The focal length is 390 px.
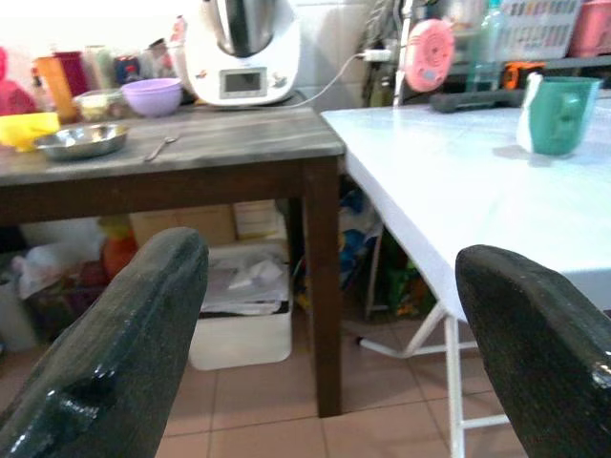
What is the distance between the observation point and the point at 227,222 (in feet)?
3.896

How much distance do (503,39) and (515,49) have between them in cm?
4.0

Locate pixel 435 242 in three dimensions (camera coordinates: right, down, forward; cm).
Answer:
(10.5, 1.3, 32.3)

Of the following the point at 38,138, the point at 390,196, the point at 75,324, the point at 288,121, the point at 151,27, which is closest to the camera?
the point at 75,324

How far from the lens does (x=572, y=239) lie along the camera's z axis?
12.16 inches

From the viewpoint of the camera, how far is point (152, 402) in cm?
6.9

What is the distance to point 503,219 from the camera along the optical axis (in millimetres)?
349

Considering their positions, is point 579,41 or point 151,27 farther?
point 151,27

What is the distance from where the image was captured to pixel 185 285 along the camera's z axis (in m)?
0.082

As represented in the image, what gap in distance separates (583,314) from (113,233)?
1323mm

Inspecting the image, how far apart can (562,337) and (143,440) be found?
0.242ft

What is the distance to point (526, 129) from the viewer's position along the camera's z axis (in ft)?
1.688

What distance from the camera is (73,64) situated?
3.541 ft

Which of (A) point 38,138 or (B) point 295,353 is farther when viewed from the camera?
(B) point 295,353

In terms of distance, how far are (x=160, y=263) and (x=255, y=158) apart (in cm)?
55.9

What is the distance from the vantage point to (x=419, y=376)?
42.26 inches

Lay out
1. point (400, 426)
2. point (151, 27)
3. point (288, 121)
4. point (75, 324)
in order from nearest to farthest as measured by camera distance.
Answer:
point (75, 324) → point (288, 121) → point (400, 426) → point (151, 27)

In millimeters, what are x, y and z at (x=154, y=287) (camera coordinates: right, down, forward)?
(-29, 11, 71)

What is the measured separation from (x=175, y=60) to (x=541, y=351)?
121.8 cm

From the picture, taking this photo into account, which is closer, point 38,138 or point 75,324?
point 75,324

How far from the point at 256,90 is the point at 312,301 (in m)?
0.529

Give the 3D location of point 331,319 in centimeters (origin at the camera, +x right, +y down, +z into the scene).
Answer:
(4.7, 20.0, 83.4)

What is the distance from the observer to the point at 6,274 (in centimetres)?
116.2
